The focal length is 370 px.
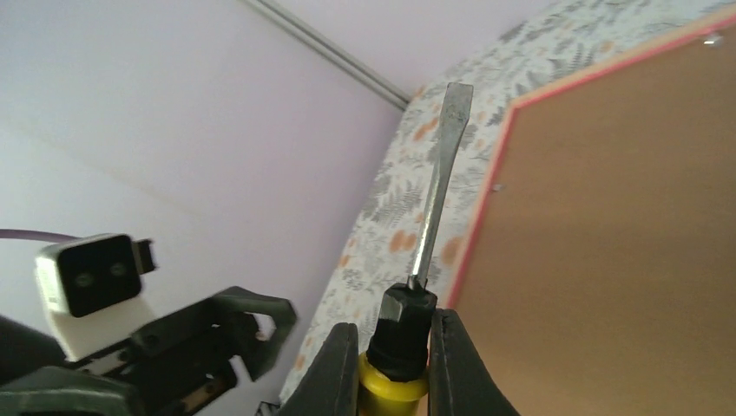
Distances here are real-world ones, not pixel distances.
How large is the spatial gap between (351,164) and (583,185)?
57.1 cm

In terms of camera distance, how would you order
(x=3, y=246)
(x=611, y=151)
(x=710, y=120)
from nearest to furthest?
(x=710, y=120)
(x=611, y=151)
(x=3, y=246)

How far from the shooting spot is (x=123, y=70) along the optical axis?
0.658 metres

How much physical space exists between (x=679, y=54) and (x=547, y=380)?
0.919ft

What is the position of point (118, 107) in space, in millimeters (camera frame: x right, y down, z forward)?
(-444, -185, 653)

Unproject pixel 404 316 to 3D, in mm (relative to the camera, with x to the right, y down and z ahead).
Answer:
(7, 23, 81)

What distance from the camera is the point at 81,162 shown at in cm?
62.6

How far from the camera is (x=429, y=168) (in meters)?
0.612

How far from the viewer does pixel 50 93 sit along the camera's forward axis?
61.2cm

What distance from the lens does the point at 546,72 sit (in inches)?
18.15

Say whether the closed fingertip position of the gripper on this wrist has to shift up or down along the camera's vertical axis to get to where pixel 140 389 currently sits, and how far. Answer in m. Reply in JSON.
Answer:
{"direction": "down", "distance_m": 0.069}

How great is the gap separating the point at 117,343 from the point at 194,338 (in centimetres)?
4.3

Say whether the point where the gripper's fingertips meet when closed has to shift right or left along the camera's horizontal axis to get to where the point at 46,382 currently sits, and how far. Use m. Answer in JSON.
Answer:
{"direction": "left", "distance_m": 0.144}

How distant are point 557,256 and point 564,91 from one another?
0.644ft

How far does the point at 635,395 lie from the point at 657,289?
0.067 meters

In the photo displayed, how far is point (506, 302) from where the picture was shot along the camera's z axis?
332 millimetres

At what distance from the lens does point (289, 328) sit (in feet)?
0.725

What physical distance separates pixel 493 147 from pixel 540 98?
8.0 centimetres

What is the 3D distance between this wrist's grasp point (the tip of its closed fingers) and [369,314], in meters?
0.474

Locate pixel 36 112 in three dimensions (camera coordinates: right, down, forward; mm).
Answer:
(-546, -162, 603)

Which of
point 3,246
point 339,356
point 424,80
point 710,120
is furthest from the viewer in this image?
point 424,80

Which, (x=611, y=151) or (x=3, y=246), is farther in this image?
(x=3, y=246)

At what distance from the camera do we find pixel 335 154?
2.696 ft

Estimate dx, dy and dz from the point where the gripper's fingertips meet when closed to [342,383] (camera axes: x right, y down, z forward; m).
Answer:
(-0.007, -0.004, -0.030)

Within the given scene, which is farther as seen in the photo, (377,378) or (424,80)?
(424,80)

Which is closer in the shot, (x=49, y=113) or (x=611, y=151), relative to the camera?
(x=611, y=151)

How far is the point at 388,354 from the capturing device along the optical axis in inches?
3.20
